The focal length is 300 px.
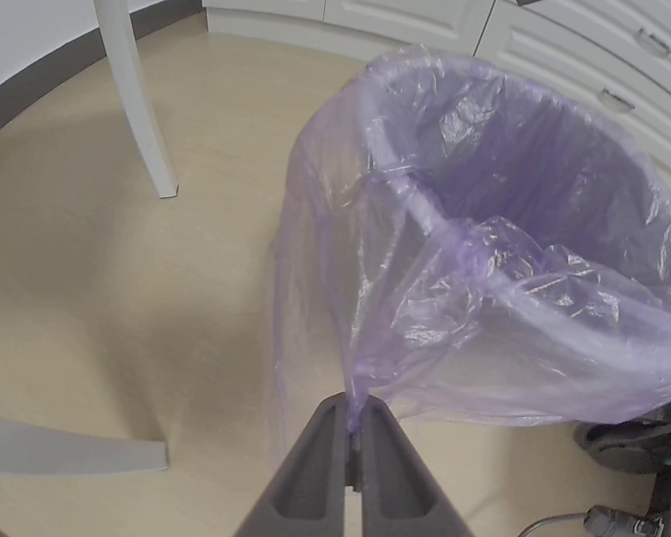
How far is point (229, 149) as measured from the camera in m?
0.456

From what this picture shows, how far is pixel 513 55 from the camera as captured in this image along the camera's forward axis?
21.71 inches

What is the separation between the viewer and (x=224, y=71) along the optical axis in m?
0.602

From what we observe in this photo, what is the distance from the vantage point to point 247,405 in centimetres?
27.3

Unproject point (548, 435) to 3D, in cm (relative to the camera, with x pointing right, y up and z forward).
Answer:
(23.2, -18.9, 26.9)

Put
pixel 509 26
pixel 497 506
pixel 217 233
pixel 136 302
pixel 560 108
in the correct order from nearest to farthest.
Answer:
pixel 560 108, pixel 497 506, pixel 136 302, pixel 217 233, pixel 509 26

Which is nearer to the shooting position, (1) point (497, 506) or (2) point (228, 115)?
(1) point (497, 506)

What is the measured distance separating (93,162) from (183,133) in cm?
16.6

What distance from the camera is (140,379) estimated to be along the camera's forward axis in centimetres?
26.8

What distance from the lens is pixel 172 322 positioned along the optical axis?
304mm

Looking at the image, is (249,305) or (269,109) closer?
(249,305)

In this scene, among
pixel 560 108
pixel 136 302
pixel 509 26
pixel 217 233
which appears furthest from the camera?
pixel 509 26

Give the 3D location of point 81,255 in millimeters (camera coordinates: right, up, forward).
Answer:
(-330, 11, 326)

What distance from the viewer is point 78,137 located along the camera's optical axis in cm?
43.9

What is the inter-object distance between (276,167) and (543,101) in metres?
0.369

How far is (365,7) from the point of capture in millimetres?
580

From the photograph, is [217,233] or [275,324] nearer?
[275,324]

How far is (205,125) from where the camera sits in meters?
0.485

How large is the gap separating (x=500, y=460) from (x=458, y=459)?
48 millimetres

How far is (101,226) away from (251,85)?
430 millimetres

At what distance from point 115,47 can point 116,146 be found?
0.945 ft

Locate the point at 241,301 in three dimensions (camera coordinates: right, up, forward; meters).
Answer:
(-0.103, -0.037, 0.327)

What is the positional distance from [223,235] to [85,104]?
53.9cm
